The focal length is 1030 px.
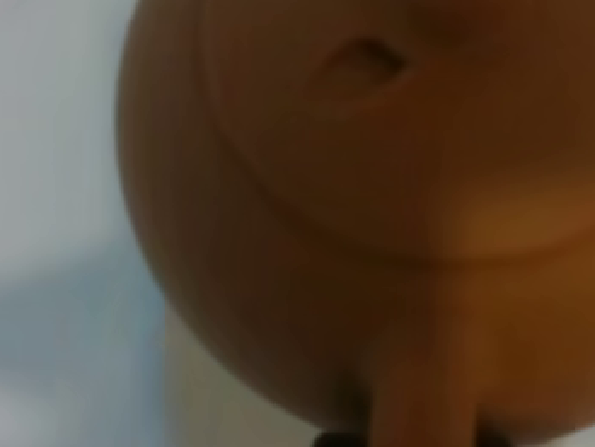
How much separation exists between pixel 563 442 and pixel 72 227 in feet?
0.497

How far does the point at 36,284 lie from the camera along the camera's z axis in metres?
0.309

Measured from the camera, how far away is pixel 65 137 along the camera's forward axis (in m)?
0.314

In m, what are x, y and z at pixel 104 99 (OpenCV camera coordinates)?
(-0.057, -0.037, 0.314)

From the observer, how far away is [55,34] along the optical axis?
0.321 metres

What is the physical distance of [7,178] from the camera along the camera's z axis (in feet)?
1.040

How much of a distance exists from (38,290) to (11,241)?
17 mm

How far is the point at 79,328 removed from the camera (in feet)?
0.998

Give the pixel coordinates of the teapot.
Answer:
(459, 127)

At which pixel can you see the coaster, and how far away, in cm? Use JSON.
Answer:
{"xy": [224, 434], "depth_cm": 28.8}

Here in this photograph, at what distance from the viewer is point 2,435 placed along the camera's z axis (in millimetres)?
305

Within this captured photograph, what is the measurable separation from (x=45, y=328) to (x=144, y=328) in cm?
3.0

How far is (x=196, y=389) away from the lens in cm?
29.2

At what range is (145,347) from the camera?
11.74 inches

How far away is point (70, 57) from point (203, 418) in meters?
0.115

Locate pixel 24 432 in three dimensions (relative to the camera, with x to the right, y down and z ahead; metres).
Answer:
(-0.076, 0.059, 0.304)
